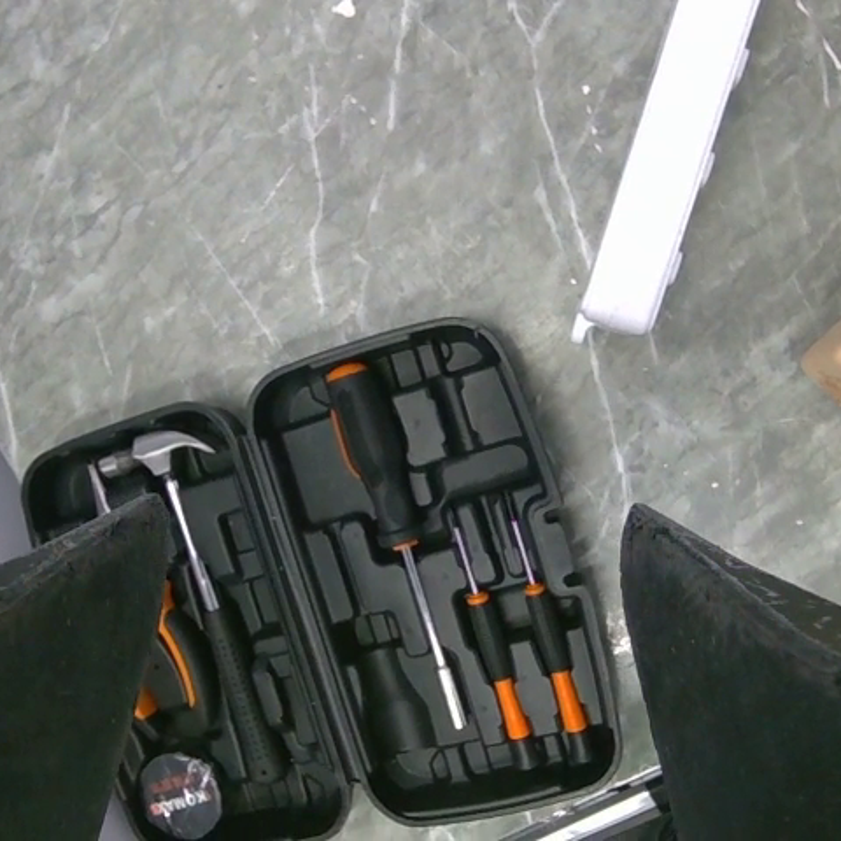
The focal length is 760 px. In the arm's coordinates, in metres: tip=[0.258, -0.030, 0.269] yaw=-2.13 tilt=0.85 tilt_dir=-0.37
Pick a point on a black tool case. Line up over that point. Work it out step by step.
Black tool case: pixel (310, 582)
Going straight down, the gripper lands at: (516, 436)
Offset right in the picture ≈ -0.109 m
Offset up in the picture ≈ -0.080 m
Picture right, in the arm's axes = (cos(yaw), sin(yaw)) = (cos(-2.13), sin(-2.13)) = (-0.531, -0.848)
Picture up, in the arm's axes = (-sin(yaw), cos(yaw)) = (0.848, -0.531)
Move = offset right × picture right + offset up × picture up = -0.109 × (-0.531, -0.848) + (-0.080) × (0.848, -0.531) = (-0.010, 0.135) m
Goal = tip + move = (0.258, -0.030) + (-0.010, 0.135) = (0.248, 0.105) m
Distance to move = √((-0.010)² + 0.135²) = 0.135 m
Already lined up (within 0.02 m)? 0.135 ≥ 0.02, so no
